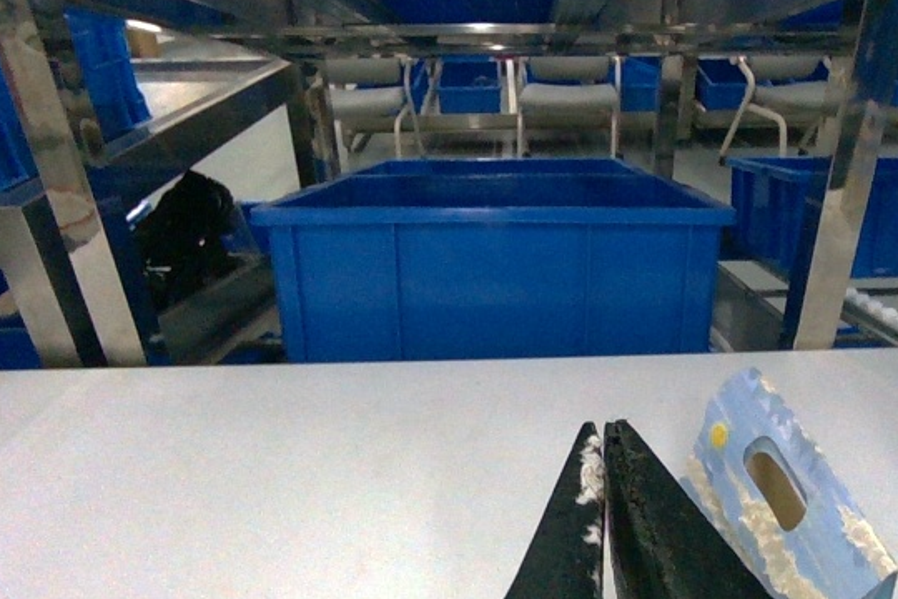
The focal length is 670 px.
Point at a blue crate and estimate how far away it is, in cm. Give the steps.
Location: (444, 280)
Endpoints: (273, 265), (717, 253)
Apparent span = sqrt((717 - 273)**2 + (265 - 253)**2) = 444 px
Actual span ~ 44.1 cm
Distance from the camera = focal length * actual span / apparent span = 670 * 44.1 / 444 = 66.5 cm
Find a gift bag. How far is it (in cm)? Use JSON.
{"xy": [762, 481], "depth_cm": 31.4}
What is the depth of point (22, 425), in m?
0.545
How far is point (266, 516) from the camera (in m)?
0.457
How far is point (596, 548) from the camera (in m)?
0.074
